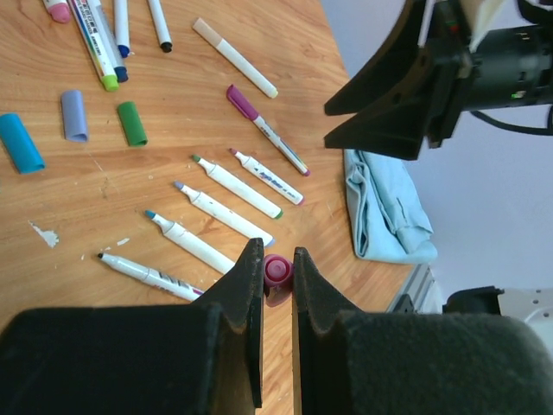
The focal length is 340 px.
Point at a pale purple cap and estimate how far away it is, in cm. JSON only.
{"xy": [75, 125], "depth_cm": 20.3}
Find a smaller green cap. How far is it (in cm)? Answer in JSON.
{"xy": [127, 111], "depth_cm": 23.7}
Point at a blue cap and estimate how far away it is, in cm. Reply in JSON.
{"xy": [23, 153], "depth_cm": 17.7}
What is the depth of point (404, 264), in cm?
62.6
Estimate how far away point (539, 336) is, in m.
0.358
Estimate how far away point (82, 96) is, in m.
0.211
